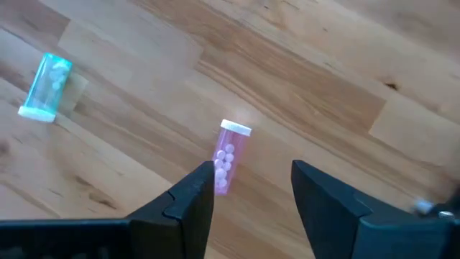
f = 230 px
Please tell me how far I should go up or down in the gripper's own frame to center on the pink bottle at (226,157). down 1.8 in
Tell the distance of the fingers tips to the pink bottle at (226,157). 4.3 in
